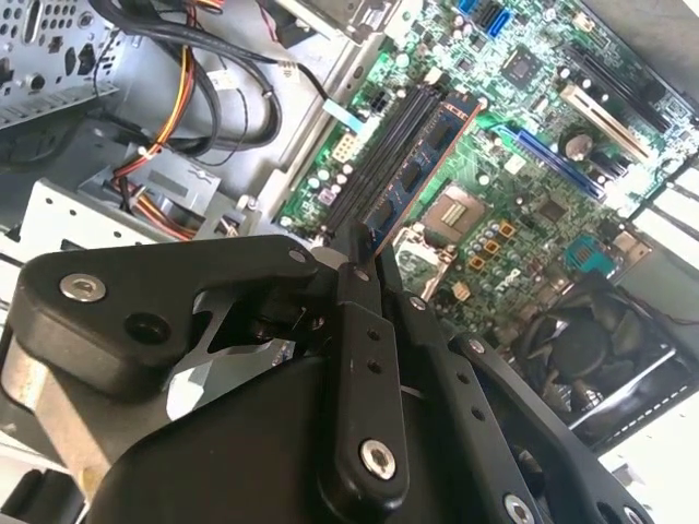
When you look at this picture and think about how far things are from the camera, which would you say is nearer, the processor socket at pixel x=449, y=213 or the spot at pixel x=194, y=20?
The spot at pixel x=194, y=20.
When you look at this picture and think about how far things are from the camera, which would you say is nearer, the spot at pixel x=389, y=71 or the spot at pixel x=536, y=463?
The spot at pixel x=536, y=463.
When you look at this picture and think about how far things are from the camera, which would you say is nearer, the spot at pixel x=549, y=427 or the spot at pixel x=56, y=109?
The spot at pixel x=549, y=427.
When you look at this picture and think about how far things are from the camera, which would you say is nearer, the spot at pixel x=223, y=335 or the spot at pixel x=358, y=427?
The spot at pixel x=358, y=427.
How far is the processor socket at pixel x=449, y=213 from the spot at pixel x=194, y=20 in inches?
9.1 inches.
